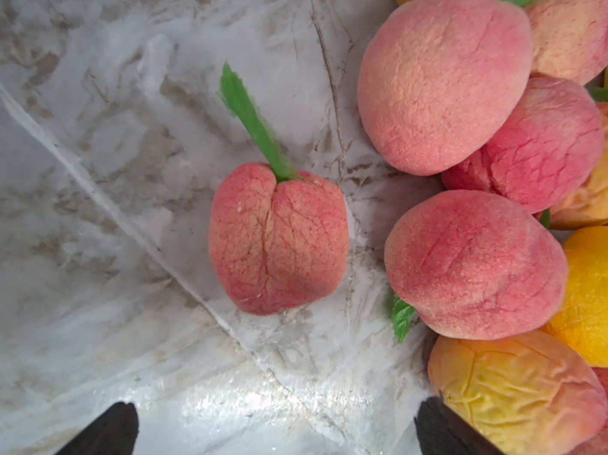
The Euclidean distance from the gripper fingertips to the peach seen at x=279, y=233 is six centimetres.
